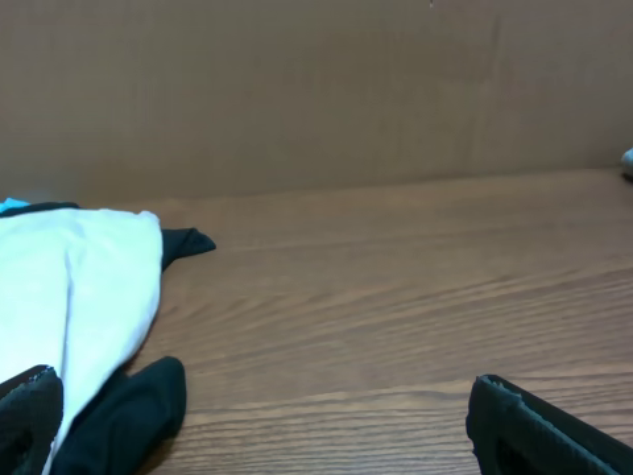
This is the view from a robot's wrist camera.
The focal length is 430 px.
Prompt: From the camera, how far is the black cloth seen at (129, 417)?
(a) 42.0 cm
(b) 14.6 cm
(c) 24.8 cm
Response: c

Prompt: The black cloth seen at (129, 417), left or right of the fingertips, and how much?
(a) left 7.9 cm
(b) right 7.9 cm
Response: a

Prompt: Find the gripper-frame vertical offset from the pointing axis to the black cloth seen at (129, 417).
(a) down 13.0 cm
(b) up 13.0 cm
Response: a

